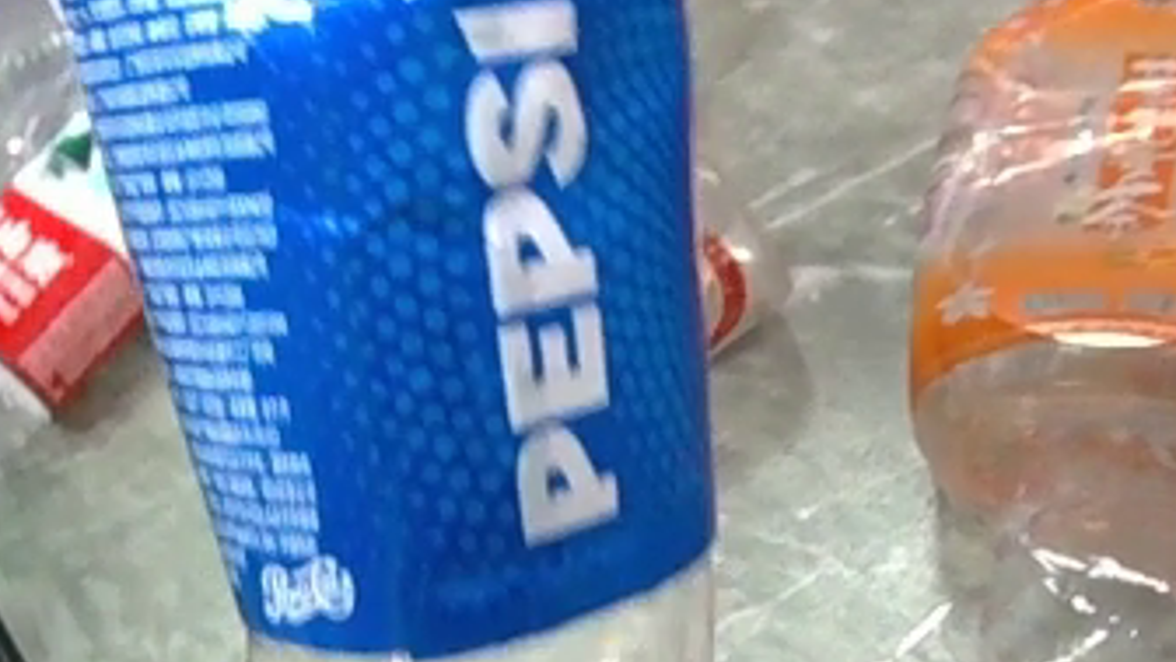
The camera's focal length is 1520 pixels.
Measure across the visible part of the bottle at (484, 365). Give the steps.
Actual span ~ 5.6 cm
Opposite edges: (188, 431), (697, 318)
Span in pixels = sqrt((697 - 188)**2 + (431 - 318)**2) = 521 px
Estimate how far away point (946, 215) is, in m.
0.384
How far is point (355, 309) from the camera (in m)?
0.147
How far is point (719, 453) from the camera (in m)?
0.444
